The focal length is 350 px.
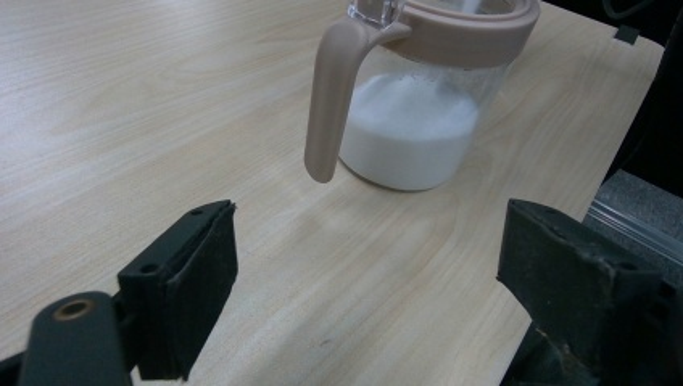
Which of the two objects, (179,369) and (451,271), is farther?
(451,271)

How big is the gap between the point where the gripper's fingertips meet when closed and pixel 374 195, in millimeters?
77

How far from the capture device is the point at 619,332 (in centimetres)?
6.0

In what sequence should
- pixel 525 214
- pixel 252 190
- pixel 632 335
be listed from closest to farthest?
pixel 632 335
pixel 525 214
pixel 252 190

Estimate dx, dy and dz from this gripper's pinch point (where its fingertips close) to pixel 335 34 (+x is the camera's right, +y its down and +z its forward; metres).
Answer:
(-0.012, -0.062, 0.007)

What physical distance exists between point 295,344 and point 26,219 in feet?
0.440

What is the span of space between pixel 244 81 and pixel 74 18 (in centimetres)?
16.0

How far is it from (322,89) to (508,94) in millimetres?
206

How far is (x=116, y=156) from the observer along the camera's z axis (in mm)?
187

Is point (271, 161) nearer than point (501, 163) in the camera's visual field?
Yes

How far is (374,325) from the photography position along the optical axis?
142 mm

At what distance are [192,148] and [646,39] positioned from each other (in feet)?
1.586

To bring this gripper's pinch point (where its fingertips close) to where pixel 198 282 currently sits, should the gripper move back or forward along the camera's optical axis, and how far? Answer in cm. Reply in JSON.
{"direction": "back", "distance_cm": 3.8}

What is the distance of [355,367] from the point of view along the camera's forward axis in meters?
0.131

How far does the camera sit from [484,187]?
0.669 ft

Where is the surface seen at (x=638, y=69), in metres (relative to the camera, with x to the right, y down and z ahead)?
(0.280, -0.117, 0.327)

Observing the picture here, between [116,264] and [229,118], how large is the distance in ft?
0.356

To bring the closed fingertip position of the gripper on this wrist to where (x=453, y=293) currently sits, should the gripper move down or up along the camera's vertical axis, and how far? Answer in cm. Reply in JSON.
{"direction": "down", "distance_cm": 3.7}

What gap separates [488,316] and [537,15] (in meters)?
0.124

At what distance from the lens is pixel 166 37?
275mm

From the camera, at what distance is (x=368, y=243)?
0.169 metres

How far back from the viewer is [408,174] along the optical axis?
0.602 feet

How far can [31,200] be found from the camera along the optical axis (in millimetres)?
163

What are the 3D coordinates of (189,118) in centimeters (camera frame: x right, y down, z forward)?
(-9.4, -4.6, 21.4)

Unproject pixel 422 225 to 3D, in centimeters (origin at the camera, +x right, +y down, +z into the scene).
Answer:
(4.2, 1.7, 18.0)

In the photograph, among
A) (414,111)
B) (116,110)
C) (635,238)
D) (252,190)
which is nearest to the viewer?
(414,111)

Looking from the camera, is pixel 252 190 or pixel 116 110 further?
pixel 116 110
